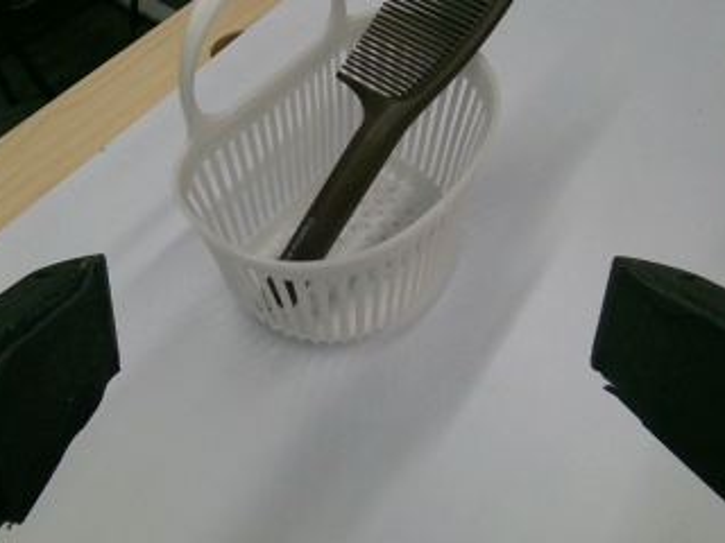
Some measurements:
How far is pixel x=533, y=166 from where the picture was taken? Tell me briefly. Pixel x=533, y=166 sits 30.3 cm from the camera.
How much distance separates the camera from the comb at x=372, y=148? Tell me briefly. The depth of the comb at x=372, y=148 is 21.5 cm.
Distance of pixel x=14, y=460 from the lens? Tell me briefly. Pixel x=14, y=460 lies at roughly 6.0 cm from the camera.
